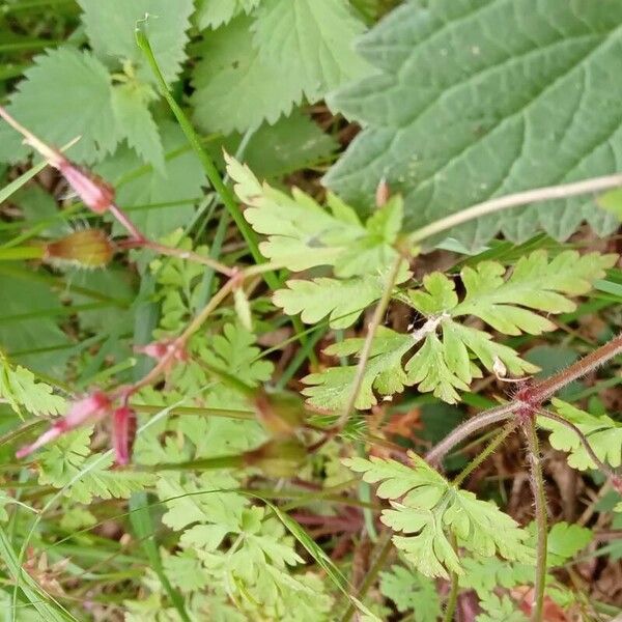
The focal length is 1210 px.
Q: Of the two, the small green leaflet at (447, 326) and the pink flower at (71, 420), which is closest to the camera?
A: The pink flower.
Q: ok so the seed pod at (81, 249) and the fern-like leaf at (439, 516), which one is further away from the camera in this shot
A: The fern-like leaf.
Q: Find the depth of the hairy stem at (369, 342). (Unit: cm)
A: About 16.5cm.
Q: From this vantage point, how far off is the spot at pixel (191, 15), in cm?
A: About 24.4cm.
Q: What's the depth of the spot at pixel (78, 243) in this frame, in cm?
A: About 16.3cm.
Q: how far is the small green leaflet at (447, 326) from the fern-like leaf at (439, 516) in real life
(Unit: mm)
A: About 31mm.
